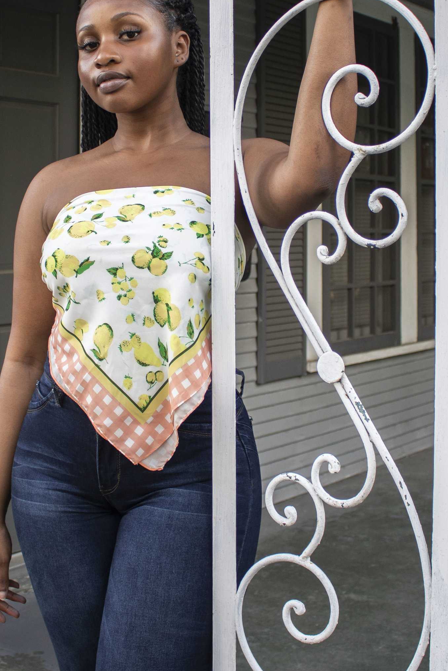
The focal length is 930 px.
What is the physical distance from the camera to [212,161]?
1.34 m

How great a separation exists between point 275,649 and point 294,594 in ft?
1.58

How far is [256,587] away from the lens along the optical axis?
3637 millimetres

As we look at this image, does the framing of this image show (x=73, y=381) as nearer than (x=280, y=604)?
Yes

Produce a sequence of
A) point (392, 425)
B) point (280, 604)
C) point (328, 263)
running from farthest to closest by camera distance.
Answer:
point (392, 425)
point (280, 604)
point (328, 263)

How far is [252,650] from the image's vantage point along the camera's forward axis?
3.24 m

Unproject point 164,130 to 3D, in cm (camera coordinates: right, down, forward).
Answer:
(-10, -33, 149)

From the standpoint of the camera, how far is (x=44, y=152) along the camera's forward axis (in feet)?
12.2

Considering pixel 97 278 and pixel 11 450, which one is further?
pixel 11 450

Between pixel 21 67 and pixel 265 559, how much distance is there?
2786 millimetres

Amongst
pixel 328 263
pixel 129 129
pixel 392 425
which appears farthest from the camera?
pixel 392 425

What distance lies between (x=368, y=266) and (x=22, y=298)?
4399mm

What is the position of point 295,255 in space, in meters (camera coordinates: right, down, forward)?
(0.38, -0.43, 4.96)

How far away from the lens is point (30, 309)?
156 cm

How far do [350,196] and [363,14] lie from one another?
1.08m

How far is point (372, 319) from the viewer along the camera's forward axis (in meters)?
5.75

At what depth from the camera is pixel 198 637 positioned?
138cm

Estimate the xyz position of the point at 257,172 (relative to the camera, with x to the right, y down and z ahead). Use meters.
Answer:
(0.05, -0.24, 1.35)

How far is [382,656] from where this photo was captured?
121 inches

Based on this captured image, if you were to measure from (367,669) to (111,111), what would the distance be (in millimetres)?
2125

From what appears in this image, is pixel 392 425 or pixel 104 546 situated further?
pixel 392 425

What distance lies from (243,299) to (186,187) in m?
3.22

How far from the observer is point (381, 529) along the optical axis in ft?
14.5
